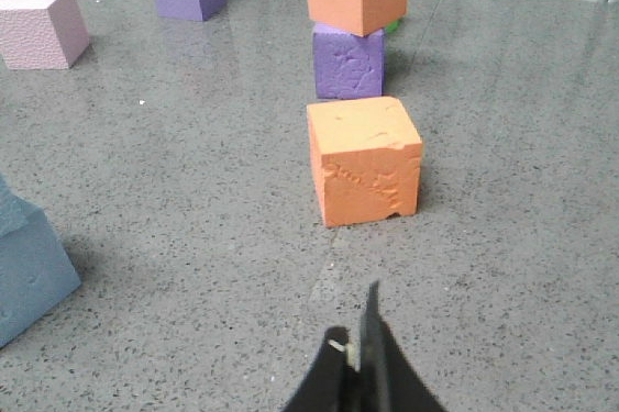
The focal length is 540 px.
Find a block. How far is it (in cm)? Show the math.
Pixel: (365, 140)
Opposite edges: (361, 99), (373, 220)
Size in pixels = sqrt((373 - 361)^2 + (220 - 99)^2) = 122 px
Physical size: about 8.0 cm
Distance = focal length * physical size / size in pixels = 540 * 8.0 / 122 = 35.4 cm
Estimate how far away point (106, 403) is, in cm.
26.7
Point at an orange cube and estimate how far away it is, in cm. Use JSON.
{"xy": [357, 0], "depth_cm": 42.0}
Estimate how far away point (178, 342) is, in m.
0.29
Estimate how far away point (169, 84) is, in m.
0.51
